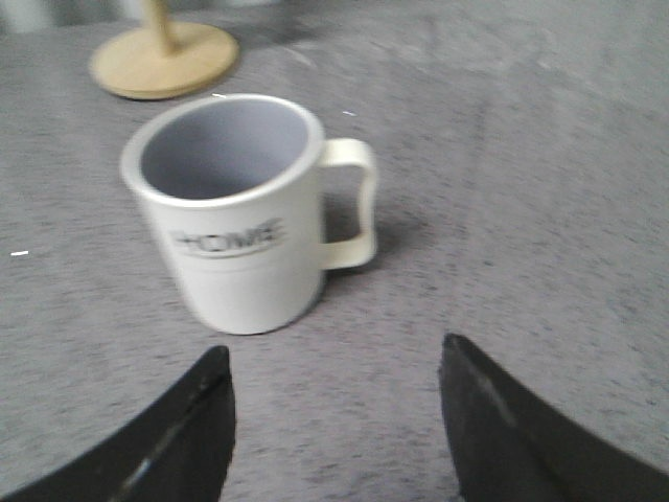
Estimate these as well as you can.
**If the wooden mug tree were perfectly sharp in this shot, would any blur on the cup come from it being behind the focus or in front of the focus?**
in front of the focus

**Would the lens need a shorter focus distance for the cup than for the wooden mug tree?**
yes

**In a y-up frame laid over the photo, is the y component of the offset vector from the wooden mug tree toward the cup positive or negative?**
negative

